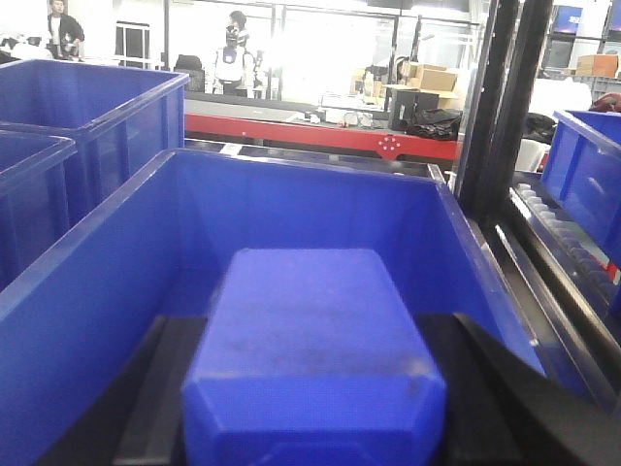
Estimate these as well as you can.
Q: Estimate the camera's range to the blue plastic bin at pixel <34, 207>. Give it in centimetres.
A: 55.2 cm
